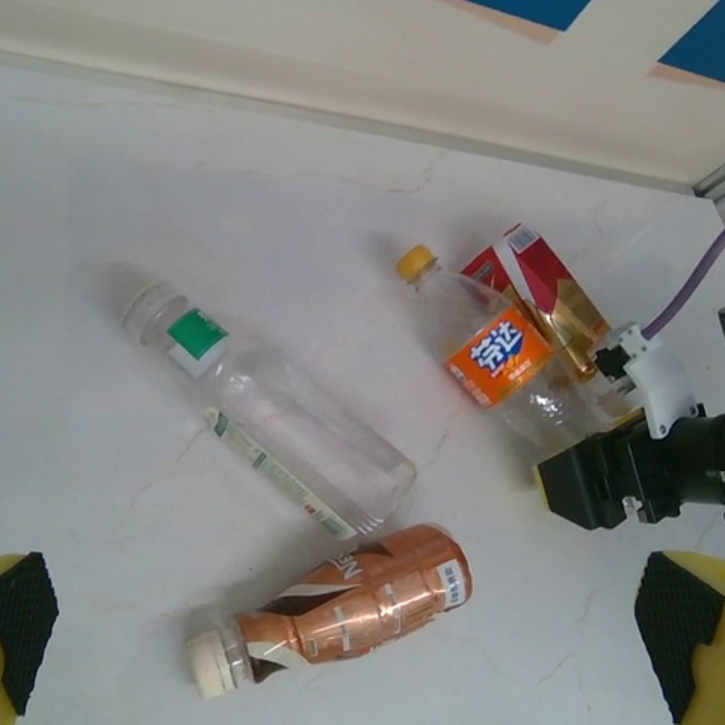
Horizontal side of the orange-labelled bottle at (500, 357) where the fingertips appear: left
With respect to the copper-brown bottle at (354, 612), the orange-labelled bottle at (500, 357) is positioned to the right in the frame.
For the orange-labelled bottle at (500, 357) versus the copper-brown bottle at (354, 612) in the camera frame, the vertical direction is up.
